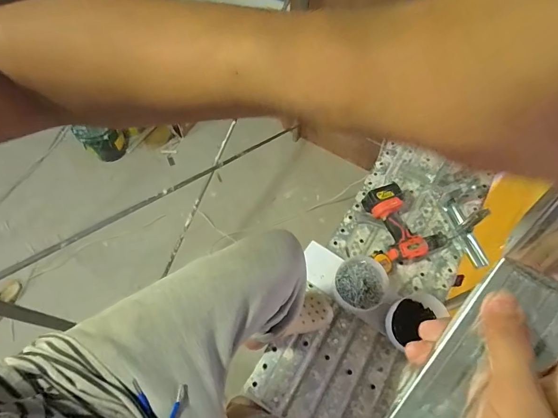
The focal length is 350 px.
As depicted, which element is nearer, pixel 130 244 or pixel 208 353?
pixel 208 353

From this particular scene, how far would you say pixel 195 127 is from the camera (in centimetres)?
269.2

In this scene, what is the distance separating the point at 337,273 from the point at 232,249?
0.51 m

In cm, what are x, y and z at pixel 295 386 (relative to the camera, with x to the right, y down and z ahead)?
(4.4, 47.0, 93.5)

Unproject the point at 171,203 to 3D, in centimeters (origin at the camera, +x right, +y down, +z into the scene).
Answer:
(-71.3, -4.0, 235.6)

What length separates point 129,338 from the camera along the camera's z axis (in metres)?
0.46

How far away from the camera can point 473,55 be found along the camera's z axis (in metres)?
0.10

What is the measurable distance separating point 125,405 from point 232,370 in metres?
0.56

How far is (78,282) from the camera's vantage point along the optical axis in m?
2.40

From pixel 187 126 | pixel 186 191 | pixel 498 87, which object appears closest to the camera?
pixel 498 87

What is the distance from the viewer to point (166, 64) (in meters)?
0.16

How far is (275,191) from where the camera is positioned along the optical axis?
2432mm

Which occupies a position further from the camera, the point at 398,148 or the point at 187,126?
the point at 187,126

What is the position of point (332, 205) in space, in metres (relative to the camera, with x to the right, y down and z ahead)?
(0.375, -0.023, 2.447)

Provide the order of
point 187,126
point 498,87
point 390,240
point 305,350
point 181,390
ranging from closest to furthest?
point 498,87
point 181,390
point 305,350
point 390,240
point 187,126

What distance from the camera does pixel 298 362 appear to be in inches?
37.69

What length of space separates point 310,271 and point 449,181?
22.56 inches

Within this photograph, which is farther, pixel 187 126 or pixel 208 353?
pixel 187 126

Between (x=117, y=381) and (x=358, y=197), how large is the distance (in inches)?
35.11

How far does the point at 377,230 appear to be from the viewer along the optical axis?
1113 millimetres

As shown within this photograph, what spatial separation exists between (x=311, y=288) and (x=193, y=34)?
961mm

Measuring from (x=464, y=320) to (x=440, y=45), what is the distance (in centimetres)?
16.9

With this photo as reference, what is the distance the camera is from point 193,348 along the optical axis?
47.0 cm
